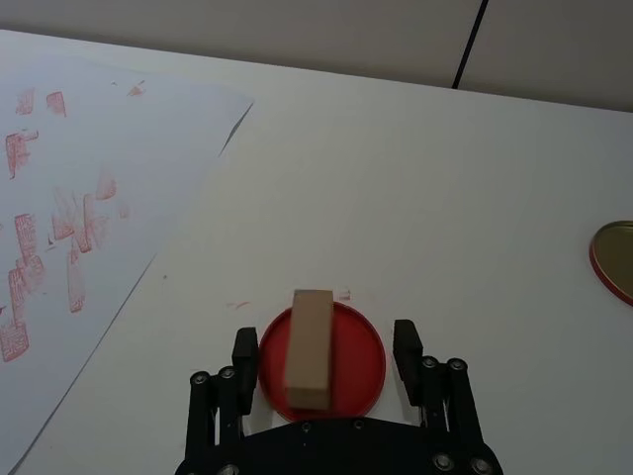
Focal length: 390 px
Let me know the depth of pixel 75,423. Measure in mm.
184

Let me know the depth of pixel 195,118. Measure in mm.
313

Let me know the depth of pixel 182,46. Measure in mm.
374

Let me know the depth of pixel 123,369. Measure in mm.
200

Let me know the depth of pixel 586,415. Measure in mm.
190

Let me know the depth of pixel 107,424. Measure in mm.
184

